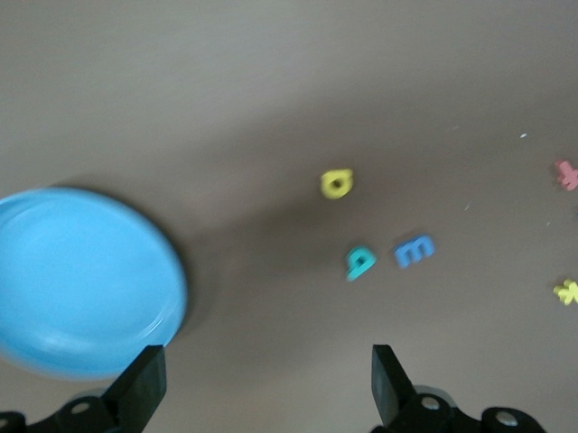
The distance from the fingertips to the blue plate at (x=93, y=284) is 0.25m.
